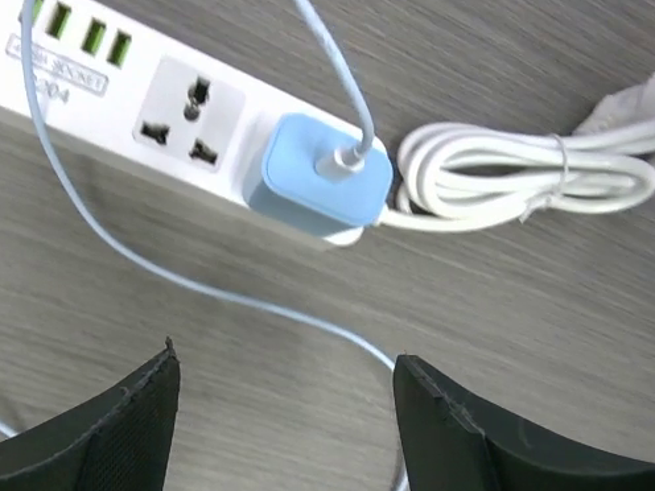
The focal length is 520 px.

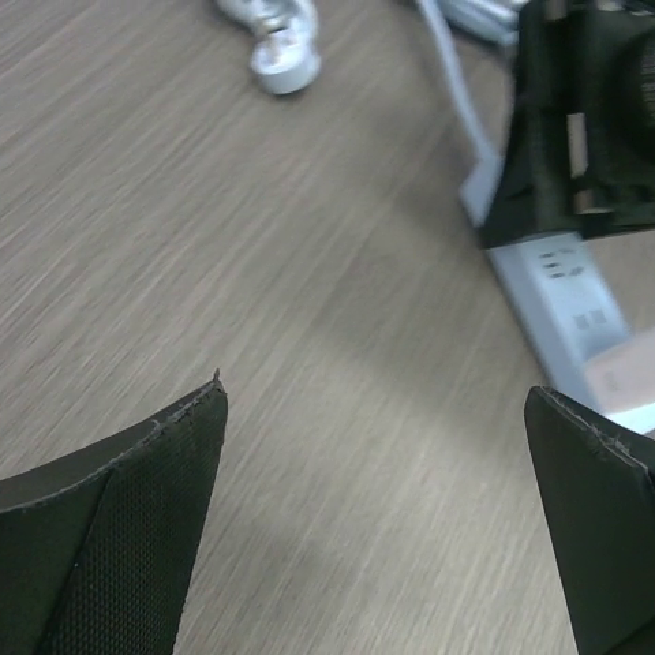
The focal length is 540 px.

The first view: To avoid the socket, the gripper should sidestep right.
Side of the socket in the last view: right.
